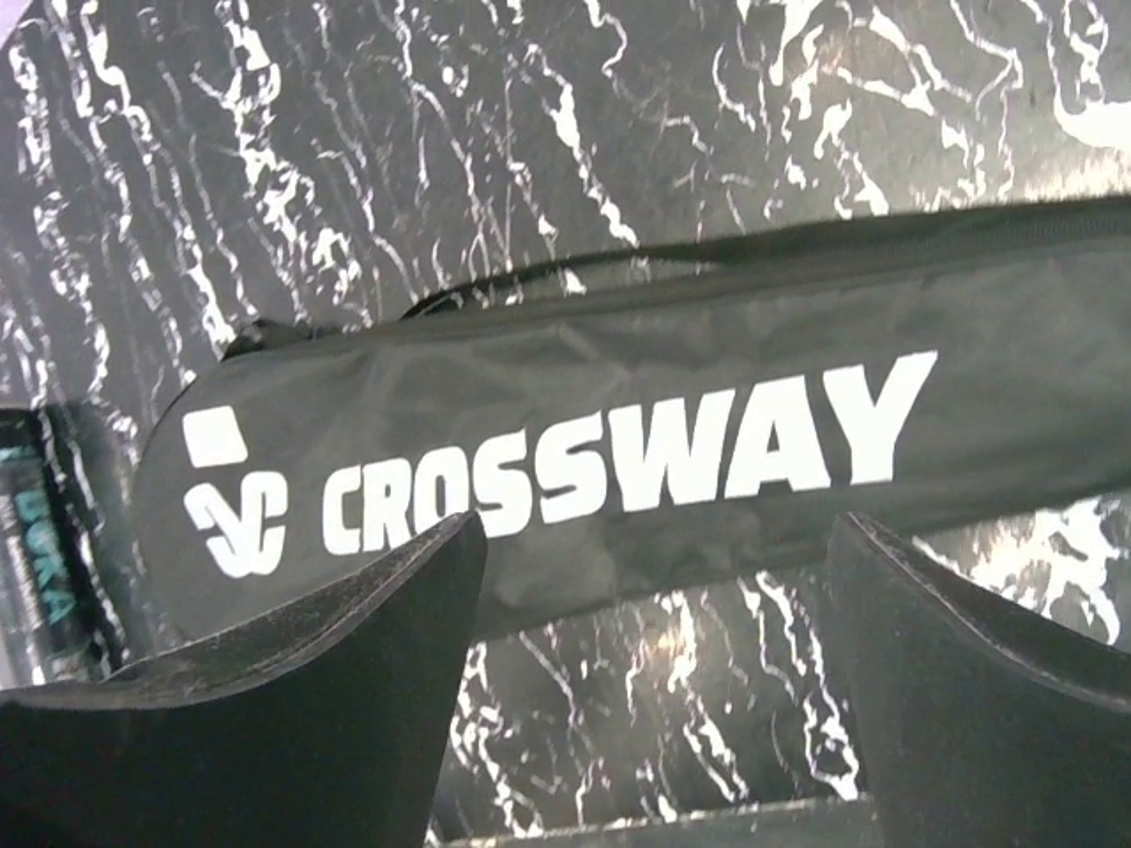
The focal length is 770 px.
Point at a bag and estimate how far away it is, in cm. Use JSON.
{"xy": [946, 370], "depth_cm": 28.4}
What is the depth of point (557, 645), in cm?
43.0
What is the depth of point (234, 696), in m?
0.064
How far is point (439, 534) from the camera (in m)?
0.131
